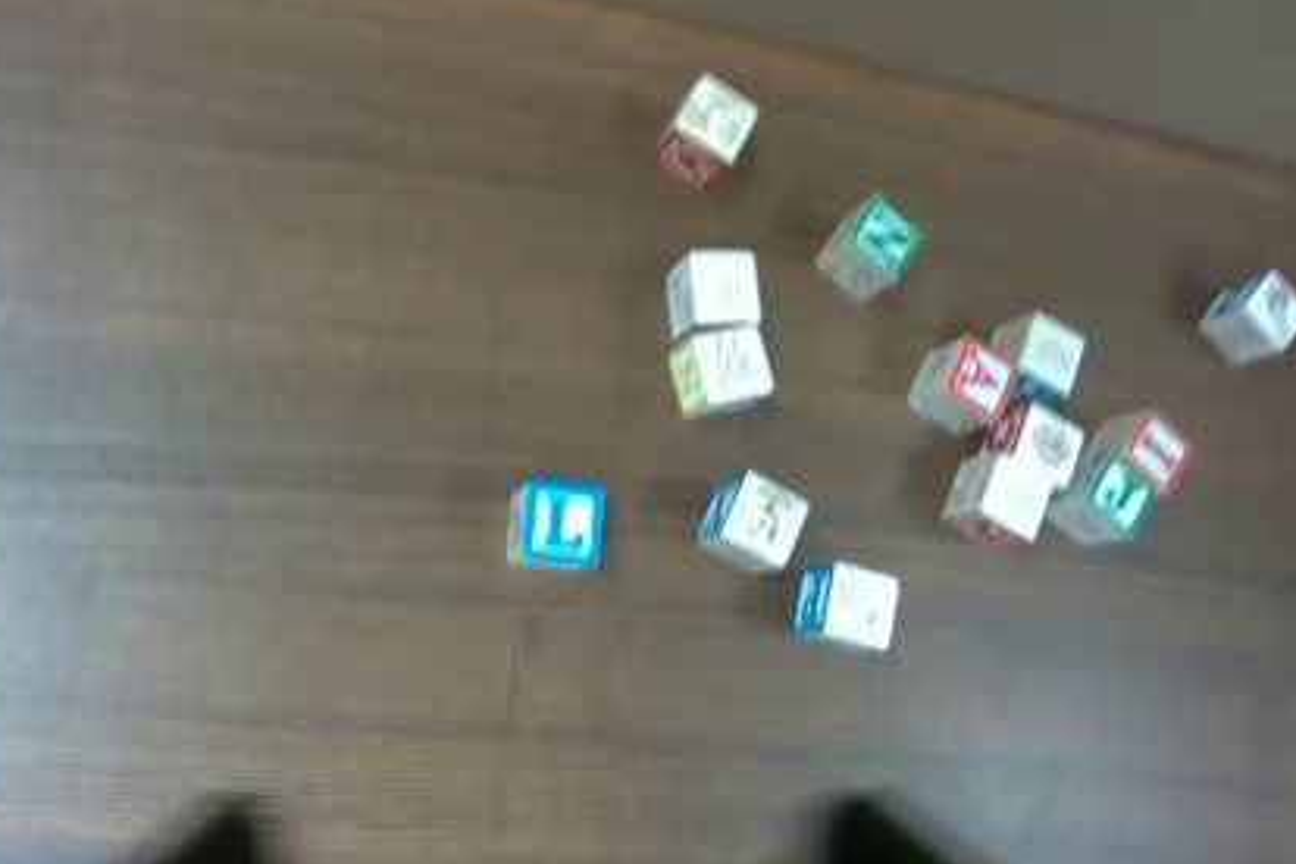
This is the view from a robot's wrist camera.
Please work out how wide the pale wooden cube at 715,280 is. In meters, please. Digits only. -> 0.037
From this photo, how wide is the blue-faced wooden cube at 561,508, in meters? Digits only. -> 0.035
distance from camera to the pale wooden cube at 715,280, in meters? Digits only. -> 0.422
